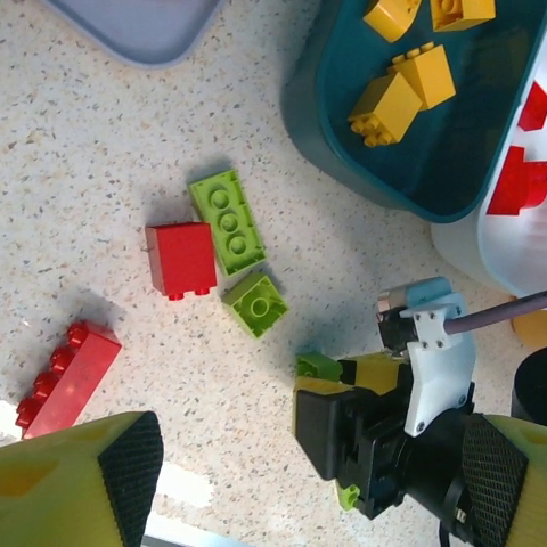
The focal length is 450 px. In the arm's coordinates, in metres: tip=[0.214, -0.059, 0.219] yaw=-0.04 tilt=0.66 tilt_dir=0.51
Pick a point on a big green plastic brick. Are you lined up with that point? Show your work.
Big green plastic brick: at (219, 198)
Going straight down, the gripper lands at: (123, 287)
Error right in the image ≈ 0.060 m
Error up in the image ≈ 0.053 m
Image right, in the arm's axes = (cos(yaw), sin(yaw)) = (cos(-0.04), sin(-0.04)) = (0.999, -0.040)
Image up, in the arm's axes = (-sin(yaw), cos(yaw)) = (0.040, 0.999)
Move = error right × image right + error up × image up = 0.060 × (0.999, -0.040) + 0.053 × (0.040, 0.999) = (0.062, 0.051) m
Goal = tip + move = (0.214, -0.059) + (0.062, 0.051) = (0.276, -0.008) m
Distance to move = √(0.062² + 0.051²) = 0.080 m
Lined up (within 0.02 m)? 0.080 ≥ 0.02, so no
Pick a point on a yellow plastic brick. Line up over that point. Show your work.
Yellow plastic brick: at (389, 105)
Going straight down, the gripper lands at: (123, 287)
Error right in the image ≈ 0.177 m
Error up in the image ≈ 0.119 m
Image right, in the arm's axes = (cos(yaw), sin(yaw)) = (cos(-0.04), sin(-0.04)) = (0.999, -0.040)
Image up, in the arm's axes = (-sin(yaw), cos(yaw)) = (0.040, 0.999)
Move = error right × image right + error up × image up = 0.177 × (0.999, -0.040) + 0.119 × (0.040, 0.999) = (0.182, 0.112) m
Goal = tip + move = (0.214, -0.059) + (0.182, 0.112) = (0.396, 0.053) m
Distance to move = √(0.182² + 0.112²) = 0.214 m
Lined up before moving (within 0.02 m)? 0.214 ≥ 0.02, so no
